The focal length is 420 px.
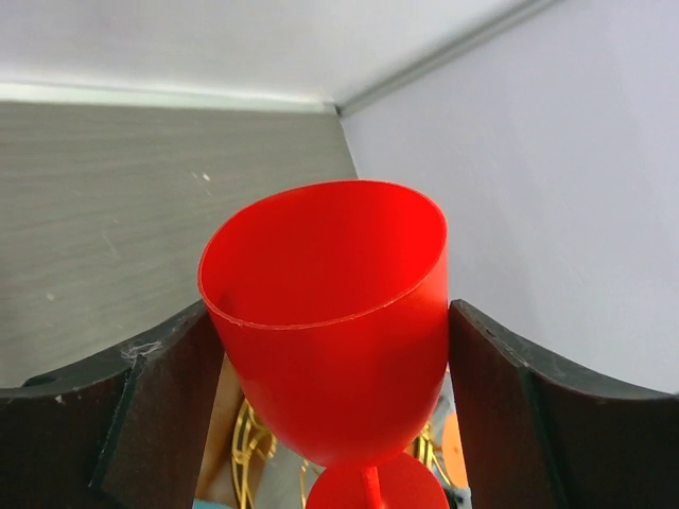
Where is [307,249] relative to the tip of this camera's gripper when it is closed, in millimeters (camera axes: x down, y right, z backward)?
(-20, -10, -12)

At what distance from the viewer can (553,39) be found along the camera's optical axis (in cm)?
69.3

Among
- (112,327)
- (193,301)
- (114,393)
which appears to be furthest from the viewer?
(193,301)

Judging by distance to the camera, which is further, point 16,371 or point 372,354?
point 16,371

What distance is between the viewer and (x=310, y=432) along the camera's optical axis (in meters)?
0.12

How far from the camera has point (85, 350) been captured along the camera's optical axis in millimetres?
437

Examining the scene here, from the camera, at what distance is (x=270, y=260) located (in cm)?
15.5

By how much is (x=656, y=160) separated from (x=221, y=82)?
0.70 meters

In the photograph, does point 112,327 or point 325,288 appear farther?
point 112,327

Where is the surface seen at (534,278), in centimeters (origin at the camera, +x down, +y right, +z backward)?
(4.3, 38.1, -81.0)

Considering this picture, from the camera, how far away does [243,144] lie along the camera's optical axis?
0.68m

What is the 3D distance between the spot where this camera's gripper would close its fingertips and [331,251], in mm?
23

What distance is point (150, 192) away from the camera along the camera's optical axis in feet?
1.75

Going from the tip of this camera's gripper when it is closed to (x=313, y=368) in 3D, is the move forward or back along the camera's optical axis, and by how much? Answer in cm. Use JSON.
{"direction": "back", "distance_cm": 4.8}

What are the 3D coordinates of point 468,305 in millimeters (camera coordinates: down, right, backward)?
(16, 41, -131)

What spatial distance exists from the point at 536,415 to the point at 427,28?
0.76 metres

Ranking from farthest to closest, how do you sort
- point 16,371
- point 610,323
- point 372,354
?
point 610,323
point 16,371
point 372,354

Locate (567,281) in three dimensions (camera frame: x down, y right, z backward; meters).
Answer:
(0.047, 0.429, -0.778)

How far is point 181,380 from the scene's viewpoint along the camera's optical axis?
0.331 ft

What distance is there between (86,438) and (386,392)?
7.1 cm

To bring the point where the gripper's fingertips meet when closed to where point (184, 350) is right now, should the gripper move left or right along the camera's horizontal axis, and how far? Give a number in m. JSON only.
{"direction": "left", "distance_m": 0.036}

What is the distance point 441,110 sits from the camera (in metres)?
0.83

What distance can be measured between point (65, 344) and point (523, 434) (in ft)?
1.55

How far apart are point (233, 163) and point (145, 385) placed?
1.994 ft

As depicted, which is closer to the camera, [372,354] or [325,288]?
[372,354]

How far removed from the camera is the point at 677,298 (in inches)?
26.91

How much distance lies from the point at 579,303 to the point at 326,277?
0.77 meters
